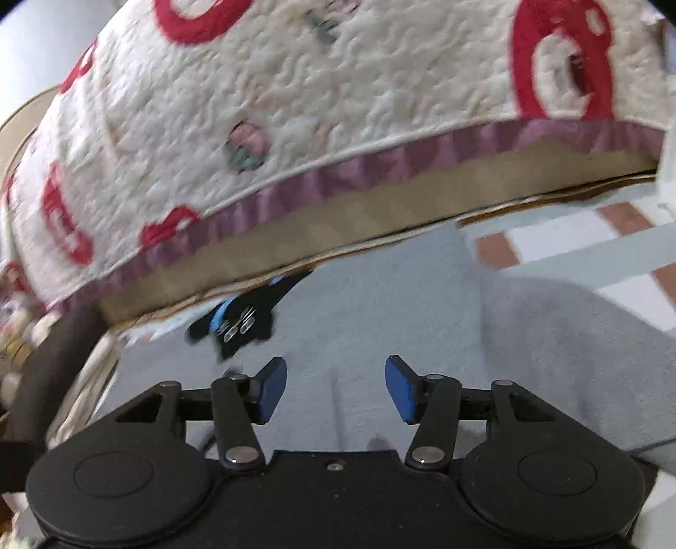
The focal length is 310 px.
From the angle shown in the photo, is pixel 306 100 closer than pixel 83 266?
Yes

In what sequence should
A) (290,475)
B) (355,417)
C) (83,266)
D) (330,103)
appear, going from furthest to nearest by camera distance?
(83,266) > (330,103) > (355,417) > (290,475)

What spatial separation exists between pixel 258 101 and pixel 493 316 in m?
0.356

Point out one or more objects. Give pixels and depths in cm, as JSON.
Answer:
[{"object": "grey garment", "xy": [380, 320], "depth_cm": 29.2}, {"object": "collar", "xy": [249, 317], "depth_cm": 39.3}]

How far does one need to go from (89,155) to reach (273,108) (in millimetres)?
367

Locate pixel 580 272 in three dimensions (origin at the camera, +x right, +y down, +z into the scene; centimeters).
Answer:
(24.7, -2.3, 24.6)

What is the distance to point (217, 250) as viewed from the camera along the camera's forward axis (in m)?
0.507

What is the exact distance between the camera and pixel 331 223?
0.448 metres

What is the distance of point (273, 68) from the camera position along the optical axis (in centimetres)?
30.5

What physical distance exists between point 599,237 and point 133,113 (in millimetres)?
647

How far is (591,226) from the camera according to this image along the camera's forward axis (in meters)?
0.276

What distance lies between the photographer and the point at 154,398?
0.080 m

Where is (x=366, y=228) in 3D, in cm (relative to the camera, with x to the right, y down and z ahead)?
(4.8, -9.5, 44.4)

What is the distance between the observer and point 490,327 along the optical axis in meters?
0.228

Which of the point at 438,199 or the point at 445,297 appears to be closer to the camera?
the point at 445,297

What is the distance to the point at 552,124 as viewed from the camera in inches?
9.76

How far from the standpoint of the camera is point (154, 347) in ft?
1.445
